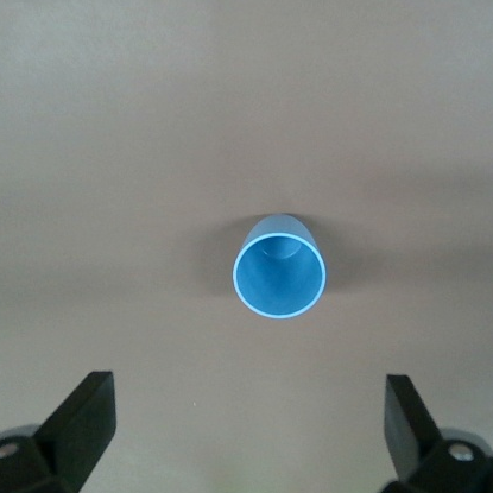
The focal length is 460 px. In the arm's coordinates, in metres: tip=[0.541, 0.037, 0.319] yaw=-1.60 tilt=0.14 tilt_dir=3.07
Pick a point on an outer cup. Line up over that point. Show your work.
Outer cup: at (279, 270)
Spot straight below the gripper: (272, 197)
Error right in the picture ~ 0.006 m
Error up in the picture ~ -0.073 m
Picture right, in the arm's axes = (cos(yaw), sin(yaw)) = (cos(-1.60), sin(-1.60)) = (-0.029, -1.000)
Picture up, in the arm's axes = (-sin(yaw), cos(yaw)) = (1.000, -0.029)
Move = error right * picture right + error up * picture up = 0.006 * (-0.029, -1.000) + (-0.073) * (1.000, -0.029) = (-0.073, -0.004) m
Goal = tip + move = (0.541, 0.037) + (-0.073, -0.004) = (0.468, 0.033) m
Length of the move = sqrt((-0.073)**2 + (-0.004)**2) = 0.073 m
Lined up already (within 0.02 m)? 0.073 >= 0.02, so no
